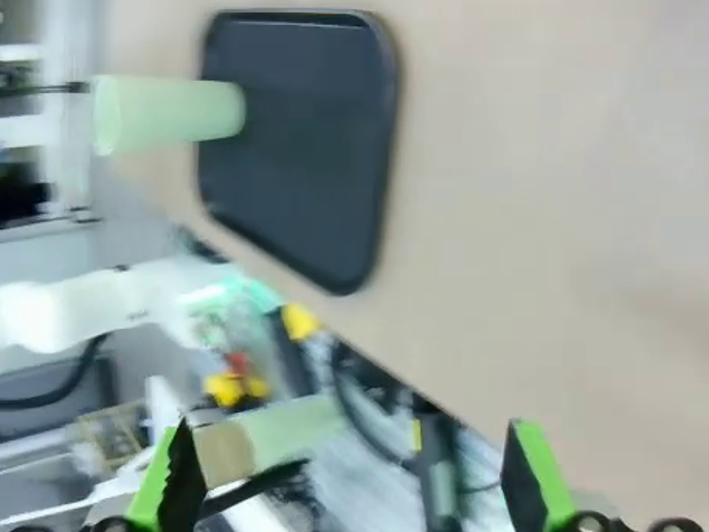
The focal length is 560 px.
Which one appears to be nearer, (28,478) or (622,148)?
(622,148)

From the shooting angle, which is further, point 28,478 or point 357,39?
point 28,478

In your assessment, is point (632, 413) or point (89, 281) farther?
point (89, 281)

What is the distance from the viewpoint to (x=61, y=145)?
3.603m

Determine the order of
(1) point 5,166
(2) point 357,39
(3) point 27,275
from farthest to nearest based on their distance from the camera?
1. (3) point 27,275
2. (1) point 5,166
3. (2) point 357,39

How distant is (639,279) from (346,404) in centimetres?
55.8

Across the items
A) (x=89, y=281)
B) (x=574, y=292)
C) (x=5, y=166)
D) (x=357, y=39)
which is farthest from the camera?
(x=5, y=166)

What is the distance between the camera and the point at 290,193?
572 millimetres

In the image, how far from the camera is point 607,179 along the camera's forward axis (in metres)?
0.328

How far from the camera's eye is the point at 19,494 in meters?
2.918

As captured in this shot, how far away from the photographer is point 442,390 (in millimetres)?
468

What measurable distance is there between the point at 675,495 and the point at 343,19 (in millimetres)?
455

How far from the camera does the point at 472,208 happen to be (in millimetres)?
414

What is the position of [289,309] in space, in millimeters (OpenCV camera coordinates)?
(-99, 66, 854)

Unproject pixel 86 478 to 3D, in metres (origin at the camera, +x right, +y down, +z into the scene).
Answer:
(-1.767, 1.391, 3.236)

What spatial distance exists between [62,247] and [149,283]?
3546 mm

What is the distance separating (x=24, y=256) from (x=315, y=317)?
3983mm

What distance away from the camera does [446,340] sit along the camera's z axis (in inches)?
17.97

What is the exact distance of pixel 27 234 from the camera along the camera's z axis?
3712mm

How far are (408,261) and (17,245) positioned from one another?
13.431 ft

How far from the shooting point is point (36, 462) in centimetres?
314.8

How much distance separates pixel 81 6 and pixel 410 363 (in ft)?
13.457

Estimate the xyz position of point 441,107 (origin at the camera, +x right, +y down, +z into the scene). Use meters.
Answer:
(0.067, -0.121, 0.417)
